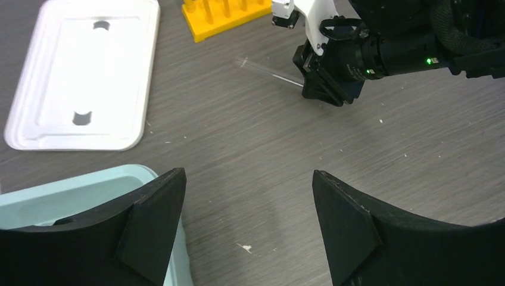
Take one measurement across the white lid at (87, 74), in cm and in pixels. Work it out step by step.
Actual span ≈ 22.1 cm
Edge pixels: (24, 66), (149, 83)
Span in pixels = sqrt((149 - 24)^2 + (83 - 66)^2) = 126 px
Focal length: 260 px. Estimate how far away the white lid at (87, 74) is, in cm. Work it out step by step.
Depth = focal length * actual span / span in pixels = 260 * 22.1 / 126 = 45.6 cm
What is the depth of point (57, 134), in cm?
40.4
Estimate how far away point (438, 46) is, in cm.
20.8
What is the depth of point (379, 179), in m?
0.373
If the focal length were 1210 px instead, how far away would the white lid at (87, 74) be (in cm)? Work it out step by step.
Depth = focal length * actual span / span in pixels = 1210 * 22.1 / 126 = 212.2 cm
